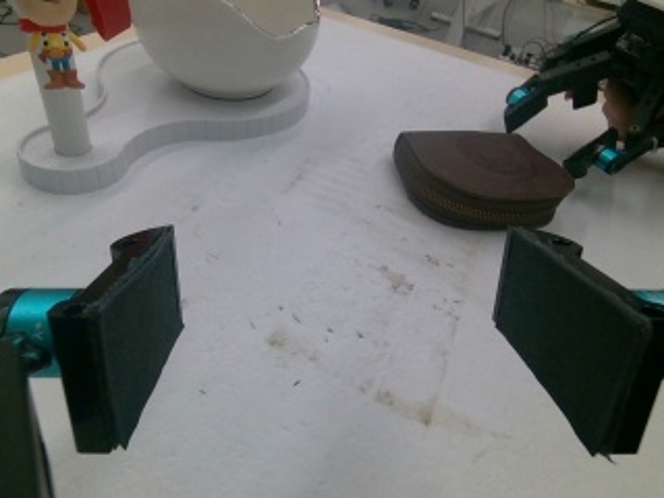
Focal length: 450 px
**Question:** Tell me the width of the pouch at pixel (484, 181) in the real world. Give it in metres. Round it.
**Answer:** 0.11

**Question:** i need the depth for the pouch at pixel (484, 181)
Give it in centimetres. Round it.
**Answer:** 27

